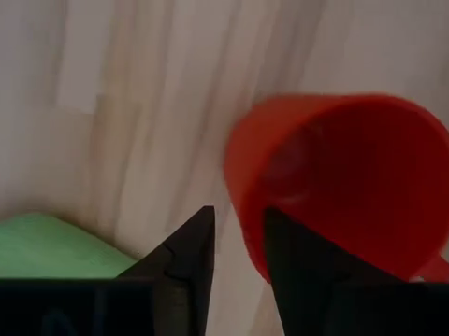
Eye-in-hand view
The gap between the jaw tips and the red mug is about 0.10 m.
